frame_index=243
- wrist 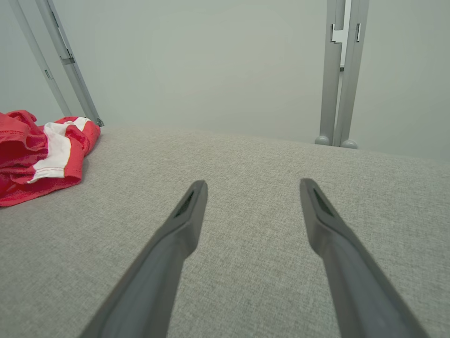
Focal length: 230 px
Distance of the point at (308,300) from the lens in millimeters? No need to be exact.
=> 133mm
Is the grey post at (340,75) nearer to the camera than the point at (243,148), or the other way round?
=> the point at (243,148)
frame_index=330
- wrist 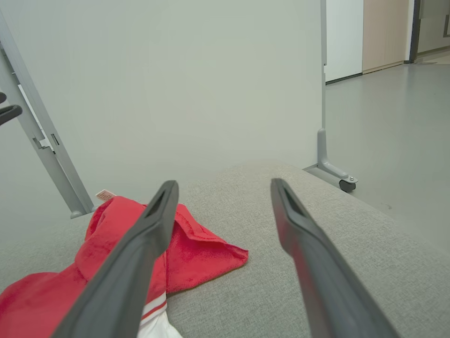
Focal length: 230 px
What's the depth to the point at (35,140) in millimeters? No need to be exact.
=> 647mm
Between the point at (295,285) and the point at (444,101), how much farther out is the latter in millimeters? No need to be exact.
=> 1843mm
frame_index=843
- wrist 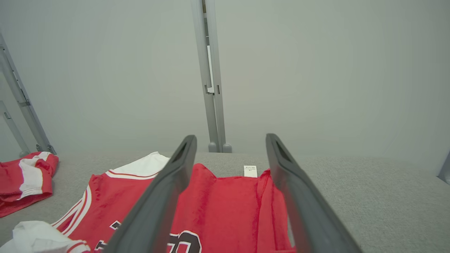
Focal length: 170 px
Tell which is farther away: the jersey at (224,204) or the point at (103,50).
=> the point at (103,50)
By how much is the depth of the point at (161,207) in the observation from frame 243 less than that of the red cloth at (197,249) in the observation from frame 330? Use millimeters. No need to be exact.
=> 69mm
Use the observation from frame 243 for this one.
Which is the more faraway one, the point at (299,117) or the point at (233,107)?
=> the point at (233,107)
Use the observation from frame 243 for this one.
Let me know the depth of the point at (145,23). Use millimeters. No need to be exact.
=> 727mm
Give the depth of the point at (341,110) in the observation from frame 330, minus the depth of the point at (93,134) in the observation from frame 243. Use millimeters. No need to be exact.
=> 2011mm
